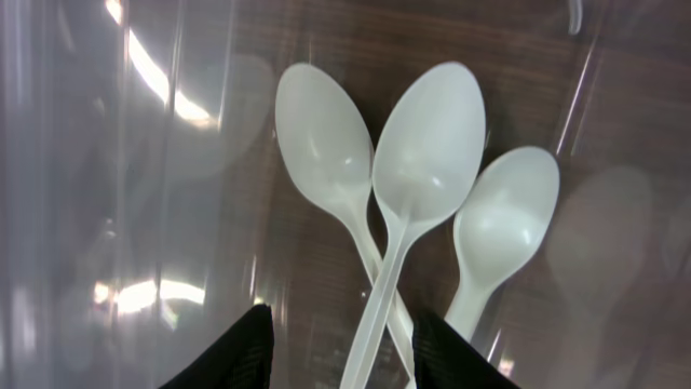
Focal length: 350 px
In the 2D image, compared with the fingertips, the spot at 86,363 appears lower.
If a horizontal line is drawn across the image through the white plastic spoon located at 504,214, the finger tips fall below it.
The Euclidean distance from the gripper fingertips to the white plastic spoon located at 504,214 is 79 mm.
